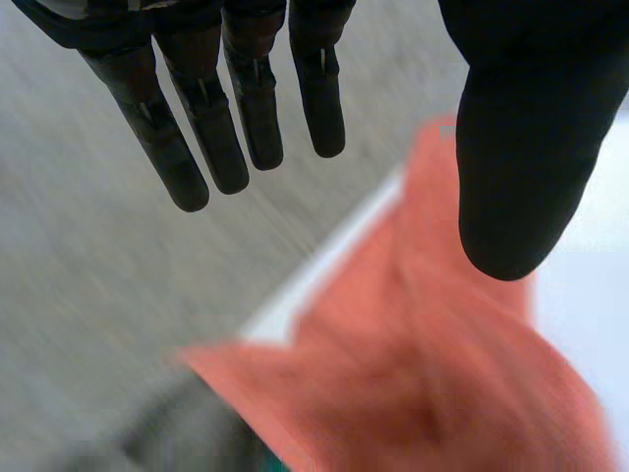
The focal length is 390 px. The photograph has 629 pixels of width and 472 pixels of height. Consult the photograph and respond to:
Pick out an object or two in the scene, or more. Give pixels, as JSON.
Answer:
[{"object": "towel", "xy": [432, 374]}]

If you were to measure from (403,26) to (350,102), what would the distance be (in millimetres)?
203

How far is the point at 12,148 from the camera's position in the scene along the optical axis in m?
0.525

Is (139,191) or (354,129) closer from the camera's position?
(139,191)

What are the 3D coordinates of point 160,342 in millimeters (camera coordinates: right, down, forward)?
(-244, 163, 605)

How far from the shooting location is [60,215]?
549 mm

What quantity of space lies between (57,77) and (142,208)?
0.215 metres

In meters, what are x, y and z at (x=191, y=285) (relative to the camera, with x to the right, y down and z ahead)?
(-0.200, 0.075, 0.619)

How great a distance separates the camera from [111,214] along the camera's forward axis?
1.881ft

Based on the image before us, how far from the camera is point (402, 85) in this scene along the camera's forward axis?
756 mm

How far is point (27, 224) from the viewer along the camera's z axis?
53.4 centimetres

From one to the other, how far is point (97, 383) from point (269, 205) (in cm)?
38.2

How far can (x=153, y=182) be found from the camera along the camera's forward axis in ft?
1.949

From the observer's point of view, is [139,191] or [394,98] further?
[394,98]

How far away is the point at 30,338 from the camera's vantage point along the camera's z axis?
1.772 feet

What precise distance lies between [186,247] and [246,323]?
162mm

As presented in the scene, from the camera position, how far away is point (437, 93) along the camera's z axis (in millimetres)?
790
